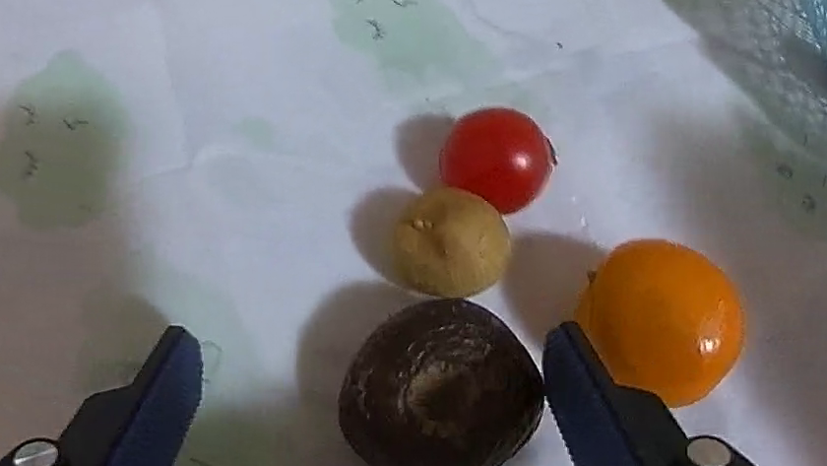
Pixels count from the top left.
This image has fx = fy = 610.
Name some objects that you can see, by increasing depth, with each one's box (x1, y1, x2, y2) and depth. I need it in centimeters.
- orange fruit: [574, 239, 744, 407]; 11.5 cm
- red cherry tomato: [439, 107, 556, 215]; 14.8 cm

